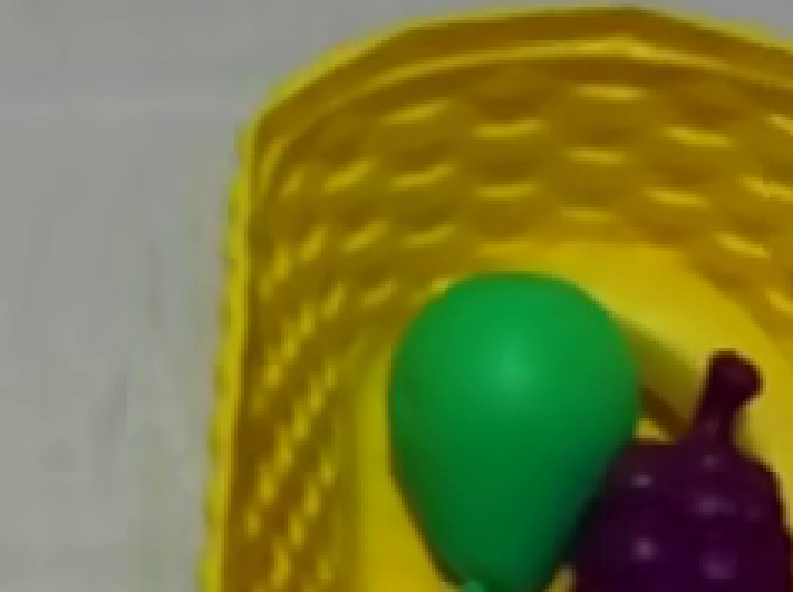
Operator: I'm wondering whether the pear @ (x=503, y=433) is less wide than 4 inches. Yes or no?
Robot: Yes.
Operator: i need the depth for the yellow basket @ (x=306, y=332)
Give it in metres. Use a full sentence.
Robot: The distance from the camera to the yellow basket @ (x=306, y=332) is 0.315 metres.
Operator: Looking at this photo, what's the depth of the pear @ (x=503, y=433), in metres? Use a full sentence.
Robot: The pear @ (x=503, y=433) has a depth from the camera of 0.306 metres.
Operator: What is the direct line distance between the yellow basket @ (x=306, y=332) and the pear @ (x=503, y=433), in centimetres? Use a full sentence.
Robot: A straight line from the yellow basket @ (x=306, y=332) to the pear @ (x=503, y=433) would be 5.4 centimetres long.
